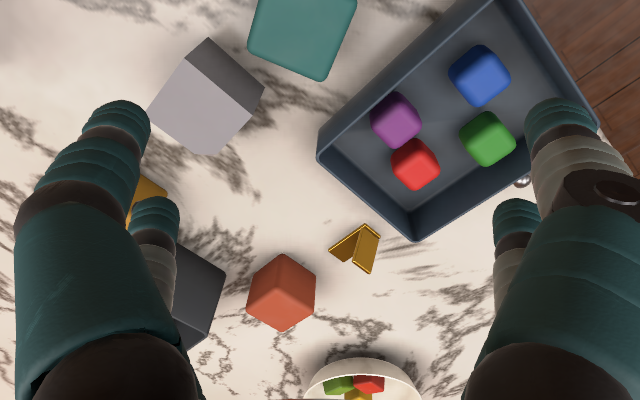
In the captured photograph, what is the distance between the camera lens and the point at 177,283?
0.410m

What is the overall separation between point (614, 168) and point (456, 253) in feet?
1.253

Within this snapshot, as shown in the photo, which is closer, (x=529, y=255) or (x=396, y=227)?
(x=529, y=255)

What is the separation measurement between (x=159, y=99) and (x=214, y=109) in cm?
4.0

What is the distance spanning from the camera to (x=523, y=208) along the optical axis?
0.127m

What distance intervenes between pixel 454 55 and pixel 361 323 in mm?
372

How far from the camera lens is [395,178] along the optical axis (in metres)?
0.374

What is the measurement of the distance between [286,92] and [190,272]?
0.783 feet

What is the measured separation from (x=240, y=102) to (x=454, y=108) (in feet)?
0.609

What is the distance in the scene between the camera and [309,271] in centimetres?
46.0

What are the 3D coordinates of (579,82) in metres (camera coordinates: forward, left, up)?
(1.229, -0.859, 0.389)

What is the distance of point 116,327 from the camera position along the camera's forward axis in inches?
1.87

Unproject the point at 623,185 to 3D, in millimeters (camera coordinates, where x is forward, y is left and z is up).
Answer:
(70, -57, 3)

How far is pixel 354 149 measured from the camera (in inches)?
14.02

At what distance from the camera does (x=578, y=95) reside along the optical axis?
27.2cm

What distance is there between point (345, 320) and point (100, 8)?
0.447 m

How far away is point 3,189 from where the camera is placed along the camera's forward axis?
0.407 meters

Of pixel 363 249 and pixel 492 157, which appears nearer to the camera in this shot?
pixel 492 157

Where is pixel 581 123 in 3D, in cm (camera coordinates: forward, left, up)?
(9.6, -6.8, 2.0)

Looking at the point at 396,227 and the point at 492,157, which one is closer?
the point at 492,157

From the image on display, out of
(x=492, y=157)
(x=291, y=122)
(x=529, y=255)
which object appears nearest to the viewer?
(x=529, y=255)

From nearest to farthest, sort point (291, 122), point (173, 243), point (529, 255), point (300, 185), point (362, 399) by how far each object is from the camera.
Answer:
point (529, 255), point (173, 243), point (291, 122), point (300, 185), point (362, 399)

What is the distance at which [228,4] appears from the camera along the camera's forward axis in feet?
0.948
